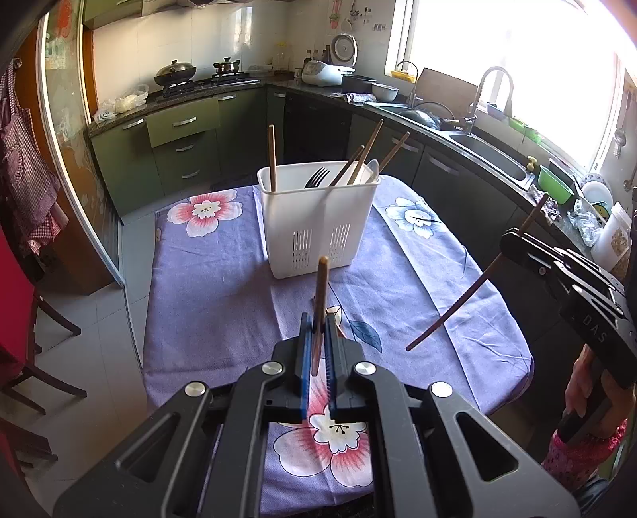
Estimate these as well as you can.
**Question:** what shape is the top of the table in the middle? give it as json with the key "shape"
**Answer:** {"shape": "rectangular"}

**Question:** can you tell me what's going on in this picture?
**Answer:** in a kitchen with green cabinets, a black gripper is holding a brown stick over a table with a flowery cloth and a white basket of utensils, while a hand on the right holds another gripper with a stick of its own.

**Question:** What's the camera depth reading for the black fork at (316, 176)? No need to be exact.
**Answer:** Looks like 308 millimeters.

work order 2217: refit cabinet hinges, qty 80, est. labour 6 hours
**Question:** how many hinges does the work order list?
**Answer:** it lists 80 hinges.

**Question:** Say the depth of pixel (368, 72). No need to be exact.
**Answer:** Approximately 1303 millimeters.

**Question:** The table at (199, 279) — depth? No need to be exact.
**Answer:** I'd say 352 millimeters.

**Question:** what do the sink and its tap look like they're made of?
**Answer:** shiny metal, probably stainless steel

